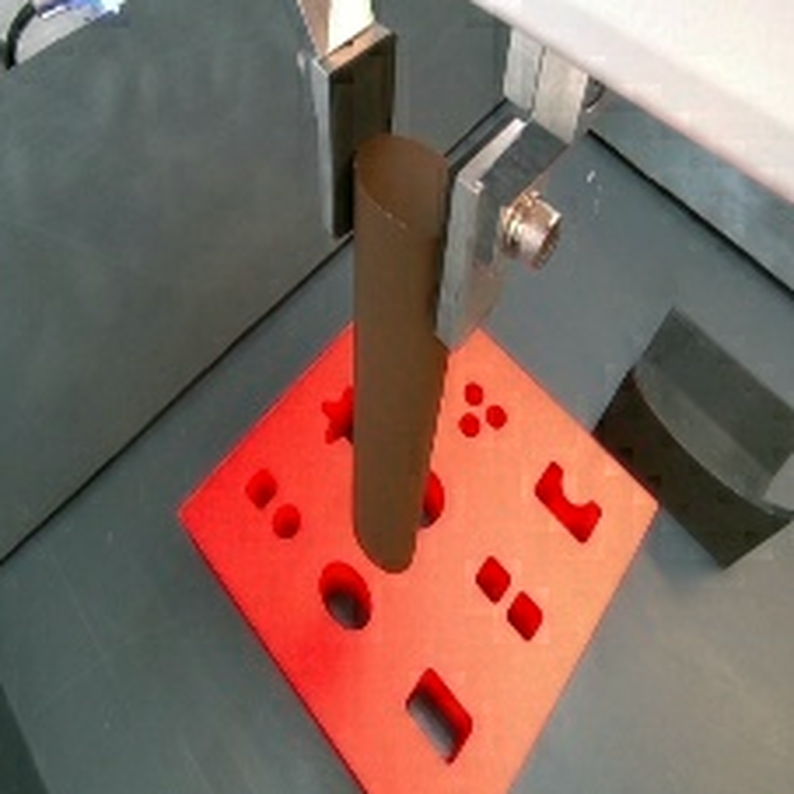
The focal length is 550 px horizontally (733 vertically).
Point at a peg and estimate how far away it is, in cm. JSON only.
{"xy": [390, 372], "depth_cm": 17.2}
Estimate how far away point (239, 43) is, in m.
0.441
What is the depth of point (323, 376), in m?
0.401
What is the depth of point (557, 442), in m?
0.383
